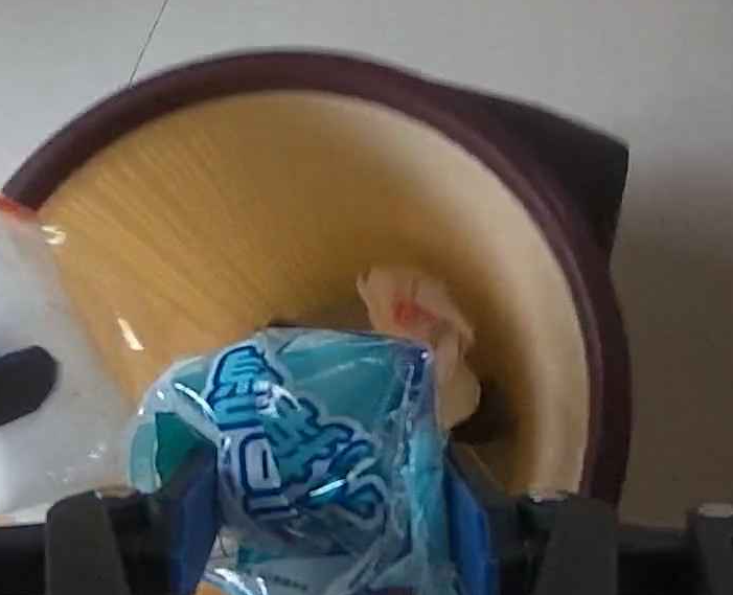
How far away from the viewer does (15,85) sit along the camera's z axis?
3.010 ft

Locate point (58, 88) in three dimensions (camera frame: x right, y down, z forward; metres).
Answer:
(-0.388, -0.262, 0.903)

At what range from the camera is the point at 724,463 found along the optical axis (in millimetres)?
676

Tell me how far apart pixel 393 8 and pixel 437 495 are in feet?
2.678

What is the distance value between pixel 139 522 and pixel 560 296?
187mm

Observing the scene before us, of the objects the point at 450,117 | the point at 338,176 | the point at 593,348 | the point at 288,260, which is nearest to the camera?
the point at 593,348

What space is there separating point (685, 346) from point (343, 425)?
0.663 metres

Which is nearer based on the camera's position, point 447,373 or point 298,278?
point 447,373

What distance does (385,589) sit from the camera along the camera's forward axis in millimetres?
125

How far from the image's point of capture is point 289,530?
0.126 meters

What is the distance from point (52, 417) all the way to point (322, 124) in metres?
0.155

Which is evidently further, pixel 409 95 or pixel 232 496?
pixel 409 95

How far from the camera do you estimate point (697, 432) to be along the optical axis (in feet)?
2.260

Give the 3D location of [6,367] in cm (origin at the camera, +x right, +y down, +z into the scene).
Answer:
(-8.8, 1.8, 17.6)

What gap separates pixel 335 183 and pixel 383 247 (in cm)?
5.4

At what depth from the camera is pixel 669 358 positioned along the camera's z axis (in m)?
0.711

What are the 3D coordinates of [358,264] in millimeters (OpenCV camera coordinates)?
(-4, -17, 405)

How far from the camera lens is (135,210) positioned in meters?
0.321

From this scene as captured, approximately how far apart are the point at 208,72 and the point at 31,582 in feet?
0.727

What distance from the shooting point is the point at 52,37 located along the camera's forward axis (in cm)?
92.8

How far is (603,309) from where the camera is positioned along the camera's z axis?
0.748 feet

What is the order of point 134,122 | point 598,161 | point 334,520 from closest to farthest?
point 334,520 < point 134,122 < point 598,161
